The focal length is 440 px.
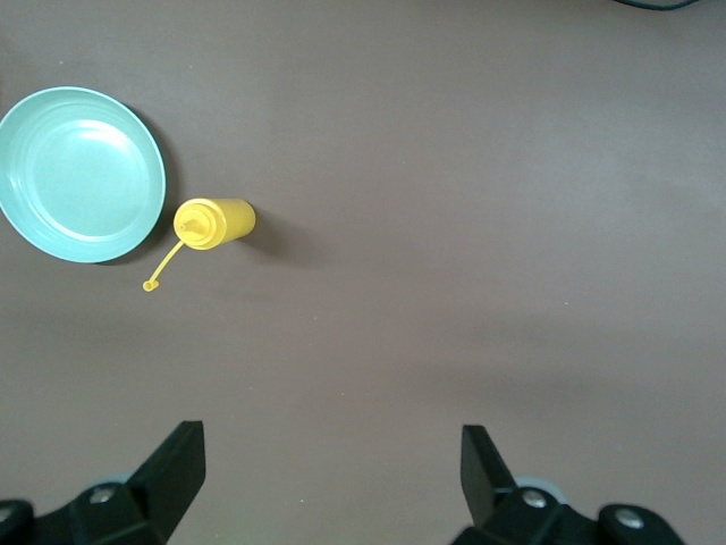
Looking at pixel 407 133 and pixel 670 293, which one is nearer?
pixel 407 133

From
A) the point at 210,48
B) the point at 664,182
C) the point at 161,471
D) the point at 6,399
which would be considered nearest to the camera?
the point at 161,471

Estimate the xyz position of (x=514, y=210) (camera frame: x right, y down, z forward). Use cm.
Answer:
(18.3, -7.9, 54.1)

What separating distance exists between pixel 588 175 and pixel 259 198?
40.3 centimetres

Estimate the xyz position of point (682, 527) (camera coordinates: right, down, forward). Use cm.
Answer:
(45.3, 36.2, 62.4)

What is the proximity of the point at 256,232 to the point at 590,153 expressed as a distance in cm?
41.8

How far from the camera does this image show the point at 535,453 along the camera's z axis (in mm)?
601

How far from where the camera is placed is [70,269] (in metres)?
0.547

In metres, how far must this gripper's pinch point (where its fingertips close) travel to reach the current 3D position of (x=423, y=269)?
0.403

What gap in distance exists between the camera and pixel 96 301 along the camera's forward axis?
21.84 inches

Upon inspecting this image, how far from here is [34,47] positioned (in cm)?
50.1

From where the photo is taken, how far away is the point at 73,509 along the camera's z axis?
0.336ft

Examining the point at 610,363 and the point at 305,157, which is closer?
the point at 305,157

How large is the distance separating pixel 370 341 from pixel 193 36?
419mm

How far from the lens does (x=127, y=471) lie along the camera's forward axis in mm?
597

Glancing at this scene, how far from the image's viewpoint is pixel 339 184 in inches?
20.94

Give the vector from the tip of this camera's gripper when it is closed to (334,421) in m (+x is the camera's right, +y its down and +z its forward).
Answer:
(-0.032, 0.138, 0.424)

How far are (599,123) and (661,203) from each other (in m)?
0.130

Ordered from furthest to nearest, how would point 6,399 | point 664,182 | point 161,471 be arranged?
point 6,399, point 664,182, point 161,471

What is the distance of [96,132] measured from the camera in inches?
20.16

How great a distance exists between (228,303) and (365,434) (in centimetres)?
25.2

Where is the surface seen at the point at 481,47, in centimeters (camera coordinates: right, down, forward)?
(13.5, -26.5, 50.8)

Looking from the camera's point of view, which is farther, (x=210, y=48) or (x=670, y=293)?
(x=670, y=293)

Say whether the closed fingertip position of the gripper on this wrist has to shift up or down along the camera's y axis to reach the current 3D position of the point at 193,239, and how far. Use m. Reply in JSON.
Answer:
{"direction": "up", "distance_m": 0.092}

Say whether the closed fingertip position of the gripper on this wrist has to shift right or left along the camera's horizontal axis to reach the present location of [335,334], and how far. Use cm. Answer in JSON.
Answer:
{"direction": "left", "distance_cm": 2.9}

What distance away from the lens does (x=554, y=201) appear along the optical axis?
54.0cm

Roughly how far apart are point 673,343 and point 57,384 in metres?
0.815
